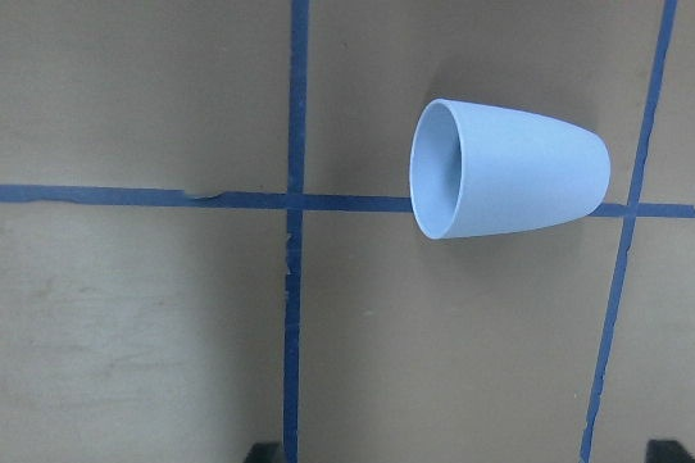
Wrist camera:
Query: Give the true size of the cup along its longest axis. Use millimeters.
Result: 121
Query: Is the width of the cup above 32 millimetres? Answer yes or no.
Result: Yes
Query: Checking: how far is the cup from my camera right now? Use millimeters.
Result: 323
